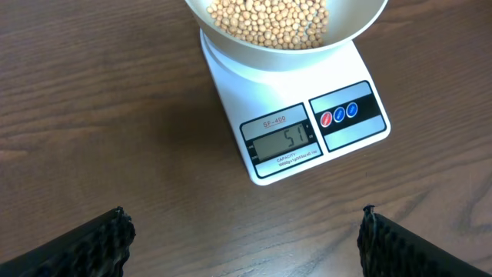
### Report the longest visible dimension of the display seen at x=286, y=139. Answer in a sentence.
At its longest, the display seen at x=286, y=139 measures roughly 2.0 inches.

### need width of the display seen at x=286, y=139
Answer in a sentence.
The display seen at x=286, y=139 is roughly 0.8 inches across.

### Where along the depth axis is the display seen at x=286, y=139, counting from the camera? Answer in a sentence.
The z-distance from the camera to the display seen at x=286, y=139 is 9.4 inches.

